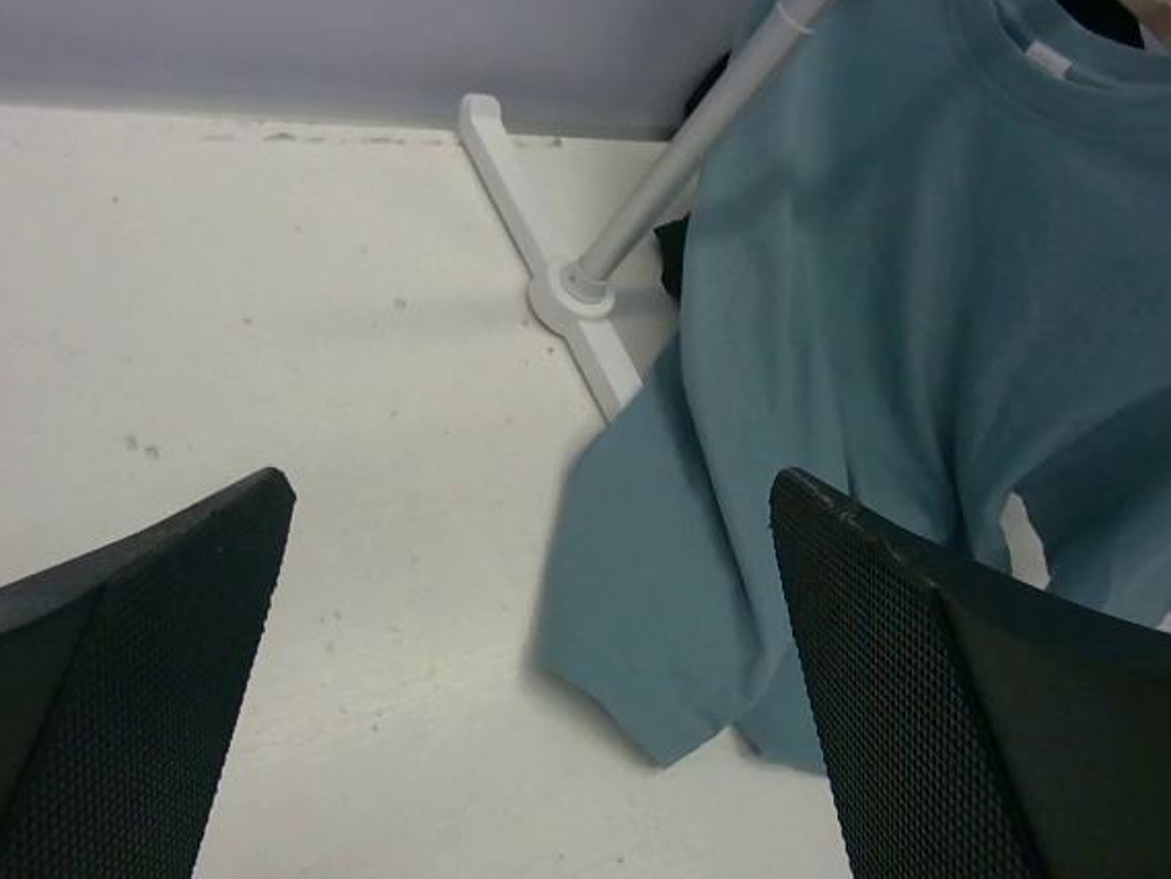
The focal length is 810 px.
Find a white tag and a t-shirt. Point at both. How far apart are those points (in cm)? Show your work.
White tag: at (1056, 64), depth ≈ 47.7 cm
T-shirt: at (947, 313), depth ≈ 55.6 cm
Gap across the image ≈ 14.5 cm
Depth gap = 55.6 − 47.7 = 7.9 cm
Total distance = √(gap across the image² + depth gap²) = √(14.5² + 7.9²) = 16.5 cm
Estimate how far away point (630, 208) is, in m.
0.507
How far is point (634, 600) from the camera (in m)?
0.489
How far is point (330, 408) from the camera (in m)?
0.472
